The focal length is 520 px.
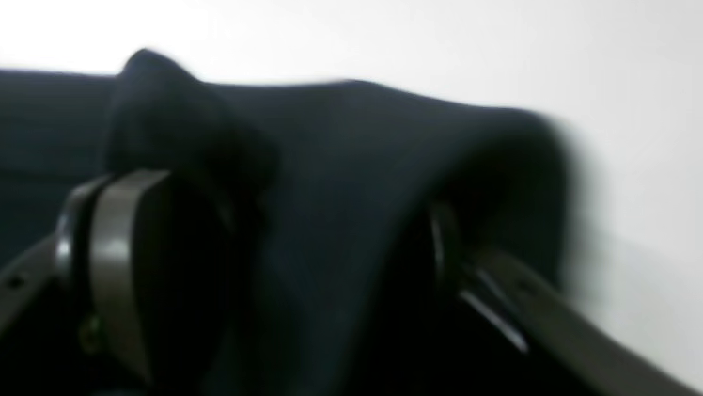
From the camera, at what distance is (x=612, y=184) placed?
0.153m

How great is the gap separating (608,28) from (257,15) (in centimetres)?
10.2

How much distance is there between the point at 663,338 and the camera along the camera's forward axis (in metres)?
0.148

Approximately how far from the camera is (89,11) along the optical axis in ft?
0.560

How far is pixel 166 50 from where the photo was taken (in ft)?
0.547

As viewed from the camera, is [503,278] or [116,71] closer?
[503,278]

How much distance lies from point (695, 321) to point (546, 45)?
0.084 m

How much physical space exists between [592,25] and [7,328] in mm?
162

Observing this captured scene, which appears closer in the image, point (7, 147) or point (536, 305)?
point (536, 305)

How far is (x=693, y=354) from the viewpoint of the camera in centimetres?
14.8

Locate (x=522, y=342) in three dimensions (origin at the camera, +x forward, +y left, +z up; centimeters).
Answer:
(7.4, -2.3, -2.0)

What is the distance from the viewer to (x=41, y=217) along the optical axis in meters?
0.136

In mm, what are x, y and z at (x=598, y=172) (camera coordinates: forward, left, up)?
(154, -66, 6)

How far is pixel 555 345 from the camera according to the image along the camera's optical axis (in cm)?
7.0

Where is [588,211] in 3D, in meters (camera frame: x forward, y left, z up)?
(0.152, -0.063, -0.004)

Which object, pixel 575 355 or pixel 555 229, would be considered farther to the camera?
pixel 555 229

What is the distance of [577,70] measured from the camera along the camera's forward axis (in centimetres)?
15.8

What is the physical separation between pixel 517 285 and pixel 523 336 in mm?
12

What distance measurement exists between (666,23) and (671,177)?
4.2 centimetres

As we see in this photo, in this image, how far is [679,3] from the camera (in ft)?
0.522
